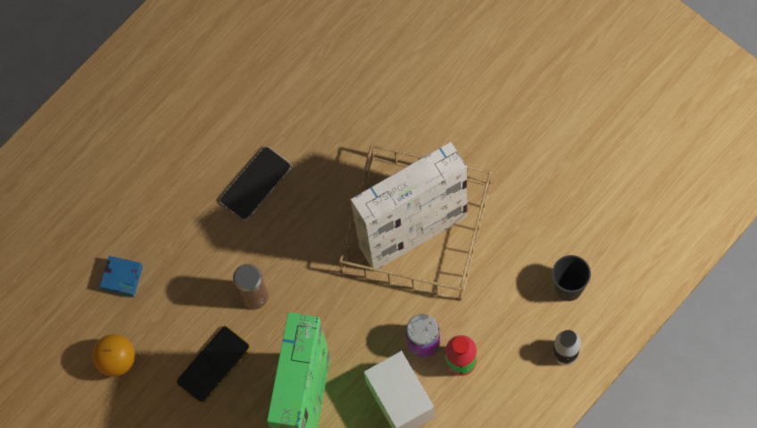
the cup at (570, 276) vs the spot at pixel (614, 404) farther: the spot at pixel (614, 404)
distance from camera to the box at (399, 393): 3.64 meters
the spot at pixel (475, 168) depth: 3.78 meters
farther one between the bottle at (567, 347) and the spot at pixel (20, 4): the spot at pixel (20, 4)
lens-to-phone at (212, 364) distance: 3.76 meters
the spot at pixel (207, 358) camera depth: 3.76 meters
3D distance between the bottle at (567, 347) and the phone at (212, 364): 0.66 meters
